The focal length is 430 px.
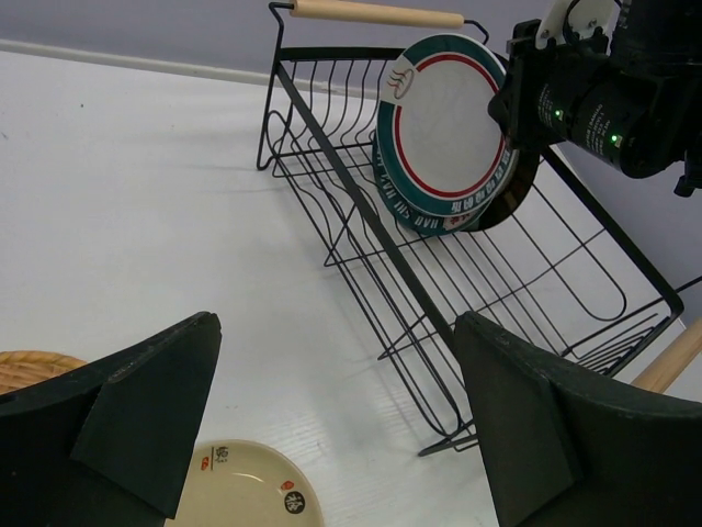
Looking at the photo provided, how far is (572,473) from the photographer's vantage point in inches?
2.85

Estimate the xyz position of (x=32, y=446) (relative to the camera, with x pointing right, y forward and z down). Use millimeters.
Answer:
(-48, 63, 26)

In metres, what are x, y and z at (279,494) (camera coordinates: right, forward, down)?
(-0.062, 0.350, 0.184)

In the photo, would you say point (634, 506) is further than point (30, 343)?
No

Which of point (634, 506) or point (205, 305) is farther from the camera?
point (205, 305)

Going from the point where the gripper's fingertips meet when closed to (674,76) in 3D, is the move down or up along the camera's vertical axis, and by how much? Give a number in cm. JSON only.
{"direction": "up", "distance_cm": 12.8}

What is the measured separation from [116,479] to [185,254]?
384 millimetres

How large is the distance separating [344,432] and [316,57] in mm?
395

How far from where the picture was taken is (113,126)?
496mm

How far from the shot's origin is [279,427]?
1.263 ft

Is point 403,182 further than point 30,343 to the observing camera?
Yes

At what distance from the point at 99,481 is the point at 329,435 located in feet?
1.114

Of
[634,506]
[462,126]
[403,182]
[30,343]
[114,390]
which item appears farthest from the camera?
[403,182]

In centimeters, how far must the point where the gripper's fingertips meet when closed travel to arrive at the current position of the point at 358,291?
35.0

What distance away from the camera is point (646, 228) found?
810 millimetres

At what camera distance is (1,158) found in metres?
0.424

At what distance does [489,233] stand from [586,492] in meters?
0.611

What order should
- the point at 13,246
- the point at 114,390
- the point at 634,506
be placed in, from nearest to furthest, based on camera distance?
the point at 634,506
the point at 114,390
the point at 13,246

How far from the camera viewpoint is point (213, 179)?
1.671 feet

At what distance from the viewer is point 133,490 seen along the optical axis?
0.091 metres

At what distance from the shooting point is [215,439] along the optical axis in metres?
0.360

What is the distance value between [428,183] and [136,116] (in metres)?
0.365

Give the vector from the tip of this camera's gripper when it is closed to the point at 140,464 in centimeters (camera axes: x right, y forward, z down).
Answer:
(-4.2, -5.4, 2.7)

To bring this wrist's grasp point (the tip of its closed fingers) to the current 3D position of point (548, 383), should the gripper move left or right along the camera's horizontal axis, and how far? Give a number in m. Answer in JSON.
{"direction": "right", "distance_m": 0.044}

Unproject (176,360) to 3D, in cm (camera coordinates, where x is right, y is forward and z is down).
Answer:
(-4.7, 11.3, 2.4)

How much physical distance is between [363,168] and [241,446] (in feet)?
1.349

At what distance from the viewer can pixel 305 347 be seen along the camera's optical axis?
43.7 cm
